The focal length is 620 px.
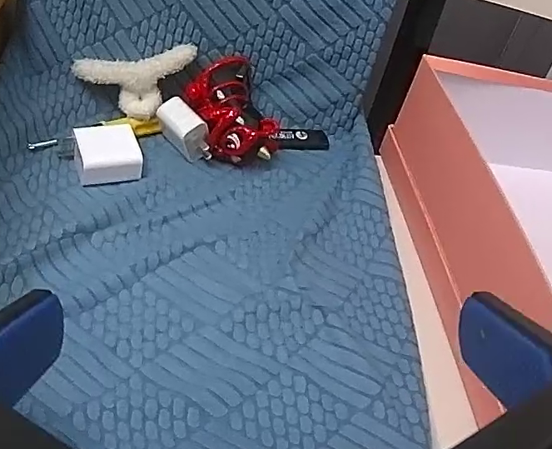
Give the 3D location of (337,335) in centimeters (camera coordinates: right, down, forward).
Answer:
(4.6, 8.3, 46.0)

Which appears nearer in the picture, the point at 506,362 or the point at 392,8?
the point at 506,362

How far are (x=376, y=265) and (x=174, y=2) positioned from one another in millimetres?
296

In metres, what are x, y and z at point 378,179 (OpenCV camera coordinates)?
(0.097, -0.042, 0.590)

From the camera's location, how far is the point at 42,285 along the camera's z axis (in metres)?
0.43

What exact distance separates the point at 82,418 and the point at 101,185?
8.52 inches

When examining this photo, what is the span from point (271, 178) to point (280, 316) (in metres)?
0.16

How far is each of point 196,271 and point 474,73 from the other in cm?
33.5

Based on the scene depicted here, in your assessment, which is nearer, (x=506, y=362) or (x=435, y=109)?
(x=506, y=362)

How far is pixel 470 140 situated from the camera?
18.80 inches

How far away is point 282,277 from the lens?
1.612 feet

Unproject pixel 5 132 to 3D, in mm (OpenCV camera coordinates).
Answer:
(-233, -75, 499)

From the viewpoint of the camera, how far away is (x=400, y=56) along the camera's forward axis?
0.60 meters

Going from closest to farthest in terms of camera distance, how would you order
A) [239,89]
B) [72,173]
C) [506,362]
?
[506,362]
[72,173]
[239,89]

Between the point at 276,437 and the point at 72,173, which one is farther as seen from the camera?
the point at 72,173

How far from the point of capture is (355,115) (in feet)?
2.08

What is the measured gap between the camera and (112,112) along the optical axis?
1.891ft

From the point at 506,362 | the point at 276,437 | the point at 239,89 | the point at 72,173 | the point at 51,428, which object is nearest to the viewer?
the point at 506,362

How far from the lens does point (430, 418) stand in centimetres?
43.1

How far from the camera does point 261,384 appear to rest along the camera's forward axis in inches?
16.52

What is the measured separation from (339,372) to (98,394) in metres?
0.17

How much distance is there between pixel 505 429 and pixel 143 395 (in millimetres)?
348

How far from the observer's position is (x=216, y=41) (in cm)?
57.3
